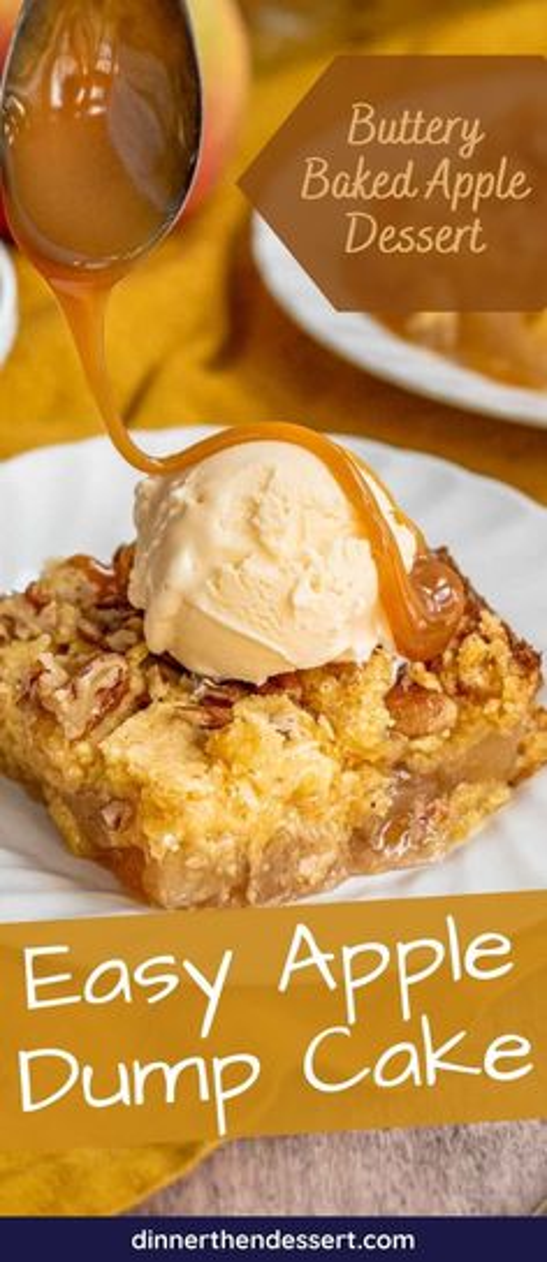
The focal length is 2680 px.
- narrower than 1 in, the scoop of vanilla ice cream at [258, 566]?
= no
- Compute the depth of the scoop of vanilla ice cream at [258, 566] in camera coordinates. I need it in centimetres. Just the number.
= 51.3
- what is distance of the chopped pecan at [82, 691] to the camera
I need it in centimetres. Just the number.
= 51.2
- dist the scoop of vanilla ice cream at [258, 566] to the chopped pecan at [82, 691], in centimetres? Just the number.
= 4.1
